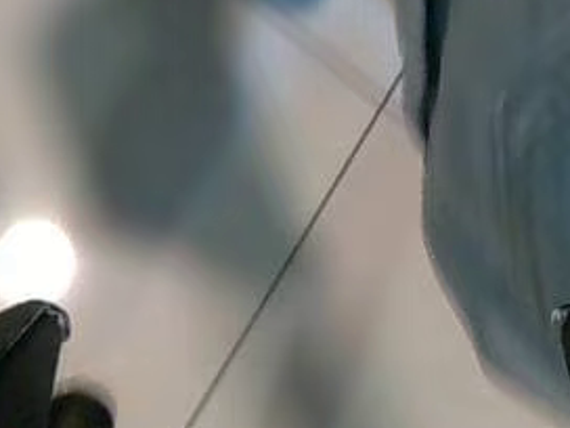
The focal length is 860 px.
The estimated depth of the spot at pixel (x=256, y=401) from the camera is 702 millimeters.
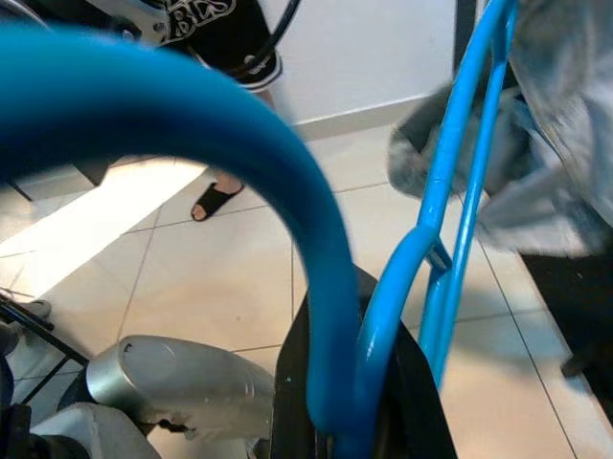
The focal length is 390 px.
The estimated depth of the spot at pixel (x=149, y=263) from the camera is 1266 millimeters.
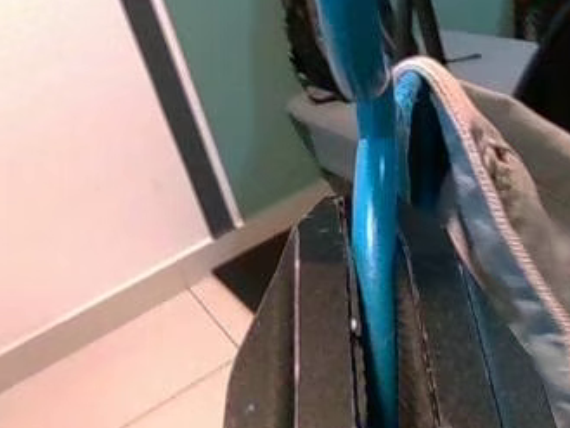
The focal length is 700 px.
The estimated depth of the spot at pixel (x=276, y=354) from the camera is 76 millimeters.
